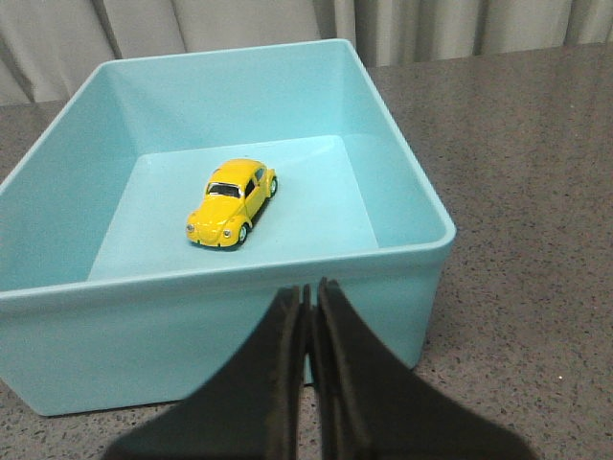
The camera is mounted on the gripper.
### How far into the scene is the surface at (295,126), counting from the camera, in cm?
That's 50.0 centimeters.

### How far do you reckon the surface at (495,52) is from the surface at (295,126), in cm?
It comes to 39.1 centimeters.

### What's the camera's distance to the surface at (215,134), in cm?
49.7 centimeters.

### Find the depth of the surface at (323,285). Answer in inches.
The depth is 4.8 inches.

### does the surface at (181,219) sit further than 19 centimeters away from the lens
yes

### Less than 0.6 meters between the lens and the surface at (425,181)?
yes

